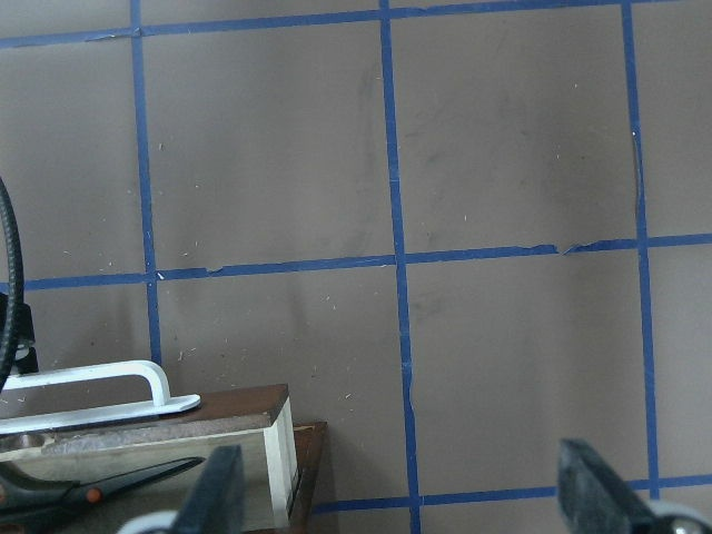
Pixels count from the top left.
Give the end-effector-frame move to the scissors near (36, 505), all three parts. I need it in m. left by 0.220, down by 0.111, forward by 0.155
